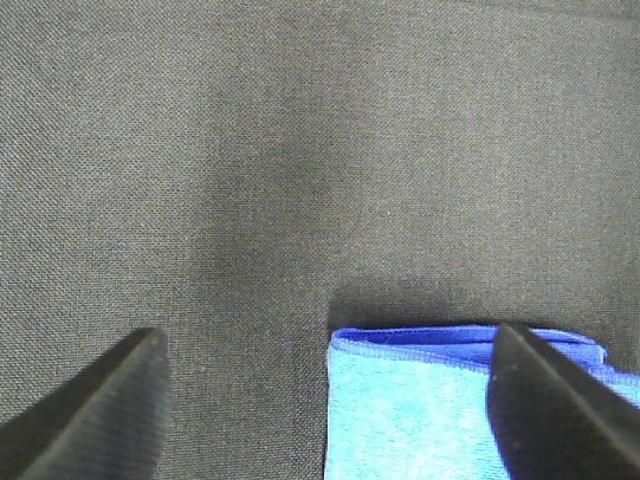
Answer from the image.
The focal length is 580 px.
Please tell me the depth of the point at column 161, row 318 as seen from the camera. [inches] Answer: 11.9 inches
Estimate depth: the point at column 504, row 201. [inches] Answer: 13.3 inches
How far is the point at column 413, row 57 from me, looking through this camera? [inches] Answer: 12.9 inches
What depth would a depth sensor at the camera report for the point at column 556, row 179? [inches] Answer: 13.5 inches
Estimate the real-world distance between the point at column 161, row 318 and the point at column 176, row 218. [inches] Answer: 2.1 inches
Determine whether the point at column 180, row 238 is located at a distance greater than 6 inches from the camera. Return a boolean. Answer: True
